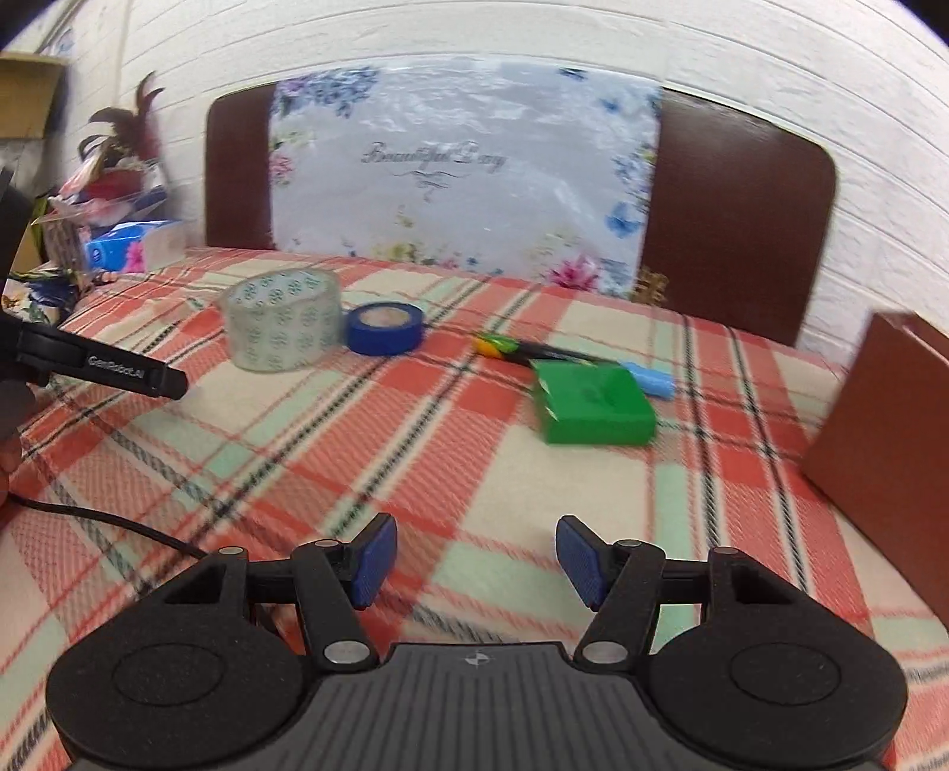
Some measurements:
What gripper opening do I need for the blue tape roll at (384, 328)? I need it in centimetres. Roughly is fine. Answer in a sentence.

Edge to edge, the blue tape roll at (384, 328) spans 6 centimetres.

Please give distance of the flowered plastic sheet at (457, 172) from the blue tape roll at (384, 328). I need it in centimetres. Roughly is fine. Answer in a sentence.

A string stretched from the flowered plastic sheet at (457, 172) to the blue tape roll at (384, 328) would measure 26 centimetres.

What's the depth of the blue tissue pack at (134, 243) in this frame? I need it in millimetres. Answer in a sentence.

The range from the camera to the blue tissue pack at (134, 243) is 408 millimetres.

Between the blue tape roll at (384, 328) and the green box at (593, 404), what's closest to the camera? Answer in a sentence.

Of the blue tape roll at (384, 328) and the green box at (593, 404), nearest the camera position is the green box.

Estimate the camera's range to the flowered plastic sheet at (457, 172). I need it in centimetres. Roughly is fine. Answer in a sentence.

The flowered plastic sheet at (457, 172) appears at a camera distance of 43 centimetres.

